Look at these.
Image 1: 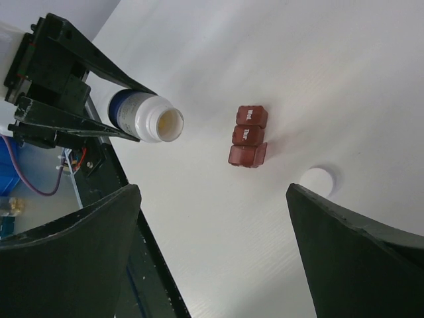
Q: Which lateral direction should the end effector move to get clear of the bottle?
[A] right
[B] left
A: A
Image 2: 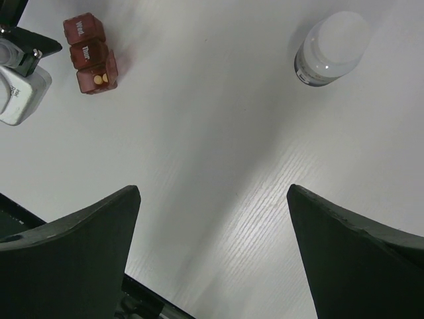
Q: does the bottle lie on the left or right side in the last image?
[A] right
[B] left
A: A
